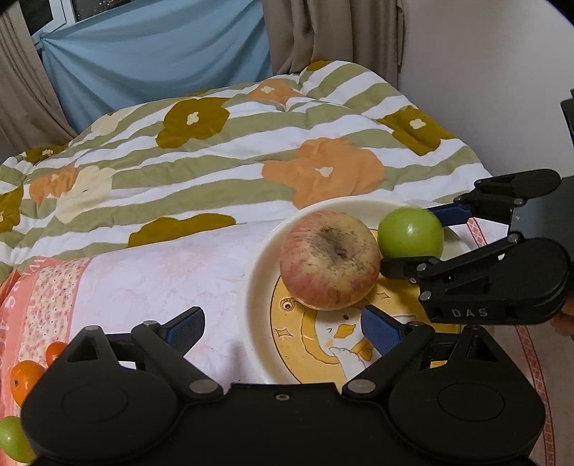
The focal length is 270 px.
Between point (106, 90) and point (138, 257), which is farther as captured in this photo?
point (106, 90)

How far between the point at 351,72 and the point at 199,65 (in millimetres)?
747

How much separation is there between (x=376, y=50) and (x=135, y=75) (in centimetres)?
119.5

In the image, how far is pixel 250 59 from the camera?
1.082 metres

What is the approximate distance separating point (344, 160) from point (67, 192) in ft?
2.817

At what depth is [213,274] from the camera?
243mm

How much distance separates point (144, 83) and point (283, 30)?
2.395 feet

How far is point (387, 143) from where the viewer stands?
2.023ft

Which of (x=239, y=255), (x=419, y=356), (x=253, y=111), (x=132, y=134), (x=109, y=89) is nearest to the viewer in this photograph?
(x=419, y=356)

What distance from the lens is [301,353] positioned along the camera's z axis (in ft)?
0.617

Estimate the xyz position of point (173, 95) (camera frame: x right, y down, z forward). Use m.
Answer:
(-0.560, -0.788, 1.123)

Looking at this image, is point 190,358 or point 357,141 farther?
point 357,141

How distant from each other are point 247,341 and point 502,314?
5.92 inches

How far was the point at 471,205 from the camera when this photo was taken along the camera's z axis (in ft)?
0.546

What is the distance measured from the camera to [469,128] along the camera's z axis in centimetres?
75.5

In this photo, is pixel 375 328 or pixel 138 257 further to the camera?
pixel 138 257

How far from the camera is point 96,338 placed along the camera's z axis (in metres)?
0.077

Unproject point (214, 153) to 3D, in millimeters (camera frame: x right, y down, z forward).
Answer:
(-182, -255, 663)

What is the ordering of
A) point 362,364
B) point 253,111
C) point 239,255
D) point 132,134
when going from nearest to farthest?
point 362,364, point 239,255, point 253,111, point 132,134

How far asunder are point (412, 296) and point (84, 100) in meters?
1.633

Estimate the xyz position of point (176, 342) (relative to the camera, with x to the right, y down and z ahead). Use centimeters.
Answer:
(-5.0, 4.4, 11.4)

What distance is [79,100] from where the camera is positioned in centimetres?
95.3

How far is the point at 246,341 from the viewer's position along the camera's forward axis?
6.63 inches
